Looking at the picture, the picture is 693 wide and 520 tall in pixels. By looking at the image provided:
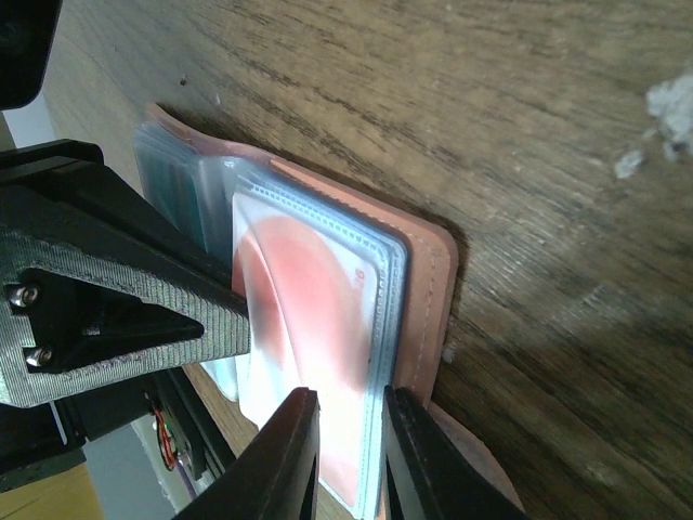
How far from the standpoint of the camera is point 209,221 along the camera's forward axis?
0.466 ft

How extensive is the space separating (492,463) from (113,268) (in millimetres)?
103

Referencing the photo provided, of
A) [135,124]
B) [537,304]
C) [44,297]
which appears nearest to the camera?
[537,304]

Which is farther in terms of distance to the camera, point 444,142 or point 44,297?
point 44,297

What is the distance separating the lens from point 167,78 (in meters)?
0.155

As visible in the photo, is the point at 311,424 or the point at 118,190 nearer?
the point at 311,424

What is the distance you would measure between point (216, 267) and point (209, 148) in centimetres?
3.7

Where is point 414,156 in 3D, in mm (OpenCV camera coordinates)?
(13, -19, 76)

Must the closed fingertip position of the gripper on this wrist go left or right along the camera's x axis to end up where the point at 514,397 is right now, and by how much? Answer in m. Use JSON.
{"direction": "right", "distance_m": 0.029}

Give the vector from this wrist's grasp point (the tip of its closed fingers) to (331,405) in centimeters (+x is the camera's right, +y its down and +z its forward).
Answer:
(-0.5, 0.4, 1.6)

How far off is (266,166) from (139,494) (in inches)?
141.55

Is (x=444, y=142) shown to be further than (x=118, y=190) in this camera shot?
No

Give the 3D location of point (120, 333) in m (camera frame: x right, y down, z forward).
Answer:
(-0.074, 0.024, 0.138)

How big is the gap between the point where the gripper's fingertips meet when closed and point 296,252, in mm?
39

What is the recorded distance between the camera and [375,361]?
92 mm

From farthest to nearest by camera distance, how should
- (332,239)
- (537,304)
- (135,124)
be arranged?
(135,124) > (332,239) > (537,304)

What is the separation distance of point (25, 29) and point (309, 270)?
0.101m

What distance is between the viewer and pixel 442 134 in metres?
0.070

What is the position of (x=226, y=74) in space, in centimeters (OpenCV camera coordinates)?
(-3.4, -5.3, 12.0)

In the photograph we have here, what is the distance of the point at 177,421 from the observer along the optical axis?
328 millimetres

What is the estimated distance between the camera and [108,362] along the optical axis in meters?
0.127

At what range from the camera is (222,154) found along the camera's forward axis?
0.127 m

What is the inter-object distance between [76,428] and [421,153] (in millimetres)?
373

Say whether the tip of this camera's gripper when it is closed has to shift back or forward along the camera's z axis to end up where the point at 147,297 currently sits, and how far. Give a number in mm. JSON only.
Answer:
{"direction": "forward", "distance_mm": 22}

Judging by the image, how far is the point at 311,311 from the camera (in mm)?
106

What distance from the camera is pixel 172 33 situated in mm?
139

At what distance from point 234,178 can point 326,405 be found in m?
0.068
